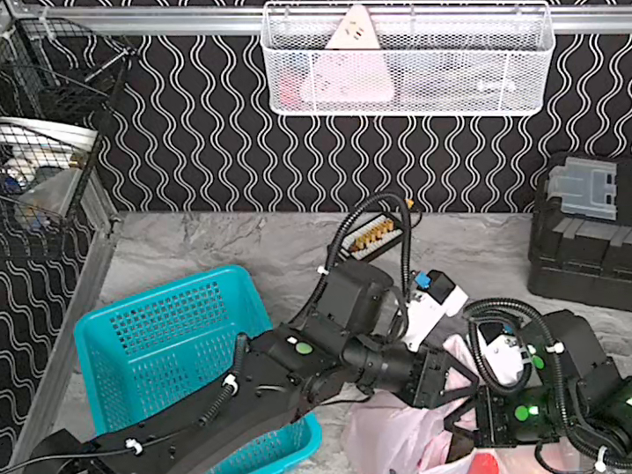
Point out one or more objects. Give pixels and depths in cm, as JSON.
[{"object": "pink triangular card", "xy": [332, 77], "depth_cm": 88.9}]
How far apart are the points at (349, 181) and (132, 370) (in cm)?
50.0
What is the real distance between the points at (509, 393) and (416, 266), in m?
0.503
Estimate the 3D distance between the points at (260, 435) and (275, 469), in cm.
25.8
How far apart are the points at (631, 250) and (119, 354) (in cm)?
78.8
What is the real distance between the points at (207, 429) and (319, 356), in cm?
14.2
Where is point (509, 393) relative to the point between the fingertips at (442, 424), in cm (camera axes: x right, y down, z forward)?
6.3, -5.2, -9.1
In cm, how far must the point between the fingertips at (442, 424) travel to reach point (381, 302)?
20.6
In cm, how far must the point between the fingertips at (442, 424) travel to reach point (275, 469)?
21.4
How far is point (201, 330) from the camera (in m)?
1.053
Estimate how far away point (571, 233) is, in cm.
98.5
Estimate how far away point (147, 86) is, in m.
1.065
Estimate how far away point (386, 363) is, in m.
0.694
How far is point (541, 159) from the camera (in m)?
1.176
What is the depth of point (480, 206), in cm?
126.4
